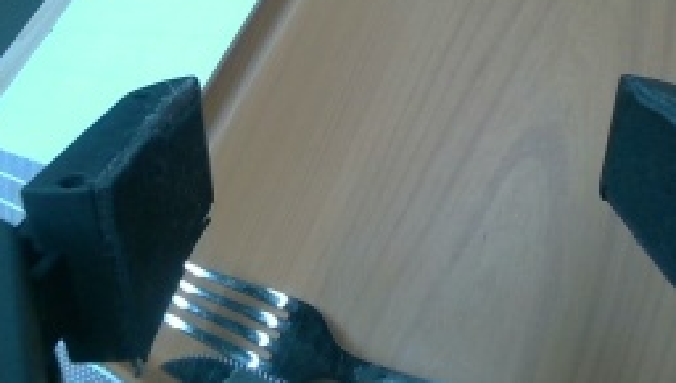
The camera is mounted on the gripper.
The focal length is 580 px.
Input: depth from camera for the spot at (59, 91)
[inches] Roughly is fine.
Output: 13 in
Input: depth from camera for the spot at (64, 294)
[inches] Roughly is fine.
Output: 3 in
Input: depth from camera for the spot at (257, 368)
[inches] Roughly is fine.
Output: 7 in
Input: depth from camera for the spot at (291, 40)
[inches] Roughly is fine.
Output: 10 in
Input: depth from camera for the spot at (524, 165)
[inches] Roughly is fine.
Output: 6 in
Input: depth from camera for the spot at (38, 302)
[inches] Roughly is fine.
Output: 3 in
